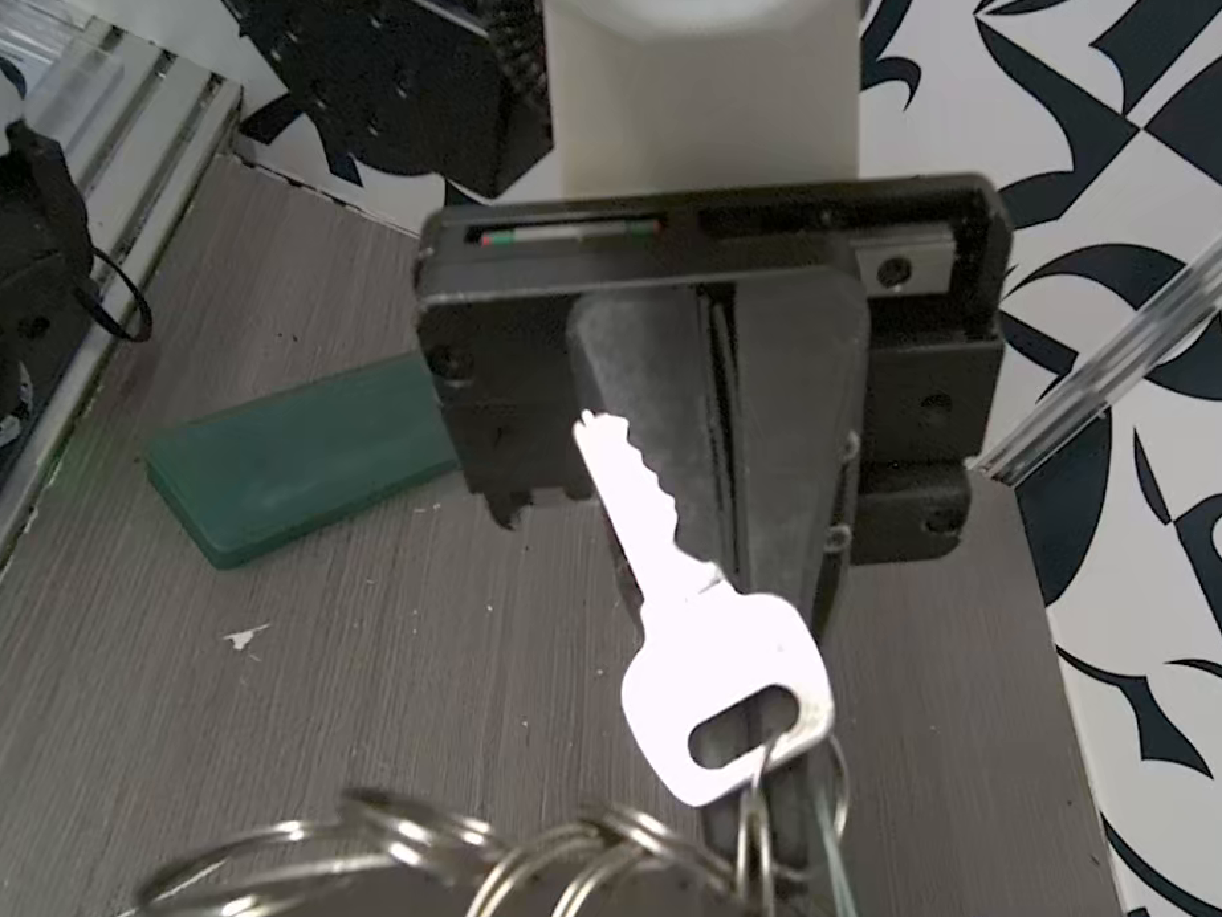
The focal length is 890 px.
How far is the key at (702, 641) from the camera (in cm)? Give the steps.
Real span ≈ 5.3 cm
Opposite edges: (599, 414), (762, 773)
Span in the image = √((762 − 599)² + (773 − 414)²) = 394 px
Depth = focal length × real span ÷ span in the image = 890 × 5.3 ÷ 394 = 12.0 cm
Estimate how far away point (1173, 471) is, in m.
0.765
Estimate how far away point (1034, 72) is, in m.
0.638
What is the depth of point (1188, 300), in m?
0.767
